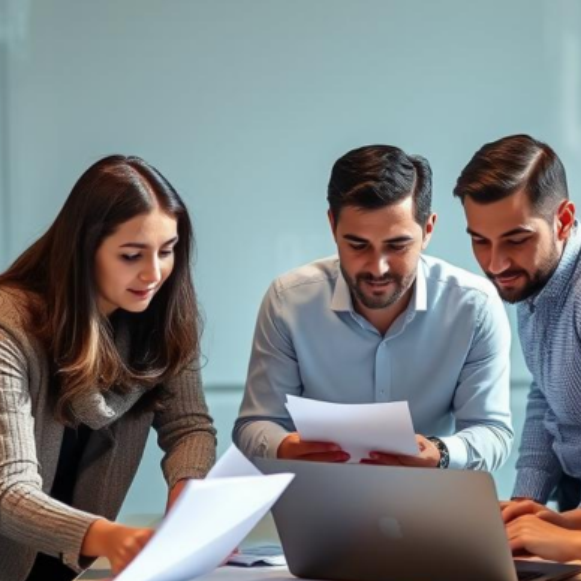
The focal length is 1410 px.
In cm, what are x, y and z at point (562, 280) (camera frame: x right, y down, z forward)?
(57, -2, 291)

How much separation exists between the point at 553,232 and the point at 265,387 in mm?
701

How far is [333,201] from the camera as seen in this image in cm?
293

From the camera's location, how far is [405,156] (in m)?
2.92

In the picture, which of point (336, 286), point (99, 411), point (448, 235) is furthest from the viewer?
point (448, 235)

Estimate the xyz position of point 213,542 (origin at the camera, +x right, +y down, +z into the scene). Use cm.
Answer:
(-11, 36, 199)

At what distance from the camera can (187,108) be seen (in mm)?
4561

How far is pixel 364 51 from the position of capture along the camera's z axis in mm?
4532

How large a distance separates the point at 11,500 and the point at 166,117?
2.44 m

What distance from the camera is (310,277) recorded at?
3.10 meters

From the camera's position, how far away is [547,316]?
2923 mm

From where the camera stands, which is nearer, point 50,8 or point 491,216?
point 491,216

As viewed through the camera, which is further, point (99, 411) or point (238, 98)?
point (238, 98)

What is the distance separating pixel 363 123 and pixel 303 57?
282 millimetres

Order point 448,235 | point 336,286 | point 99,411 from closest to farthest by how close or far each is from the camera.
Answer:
point 99,411, point 336,286, point 448,235

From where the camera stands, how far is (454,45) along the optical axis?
4.50 metres

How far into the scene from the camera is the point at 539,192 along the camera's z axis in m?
2.87

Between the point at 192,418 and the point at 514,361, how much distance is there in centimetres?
190

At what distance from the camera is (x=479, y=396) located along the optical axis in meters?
2.98

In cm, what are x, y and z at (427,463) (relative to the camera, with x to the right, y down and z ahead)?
(24, 31, 248)

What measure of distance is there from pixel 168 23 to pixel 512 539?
112 inches

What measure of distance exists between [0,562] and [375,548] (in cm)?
82

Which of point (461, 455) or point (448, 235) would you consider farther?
point (448, 235)
